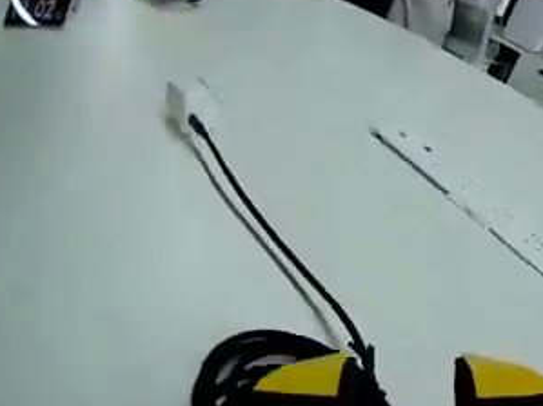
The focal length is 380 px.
Query: Depth reading at the surface at <302, 299>, in inches?
Result: 8.8 in.
Query: The surface at <502, 46> — depth, in inches?
Result: 80.4 in.
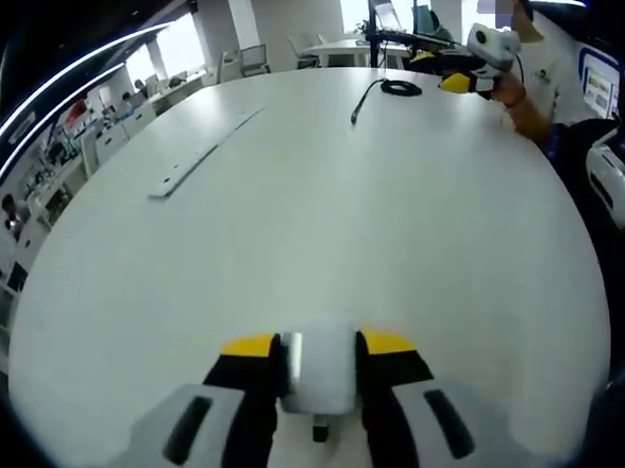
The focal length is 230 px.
Query: Depth reading at the surface at <353, 205>, in inches?
Result: 7.9 in.
Query: The surface at <455, 203> — depth, in inches?
Result: 7.2 in.
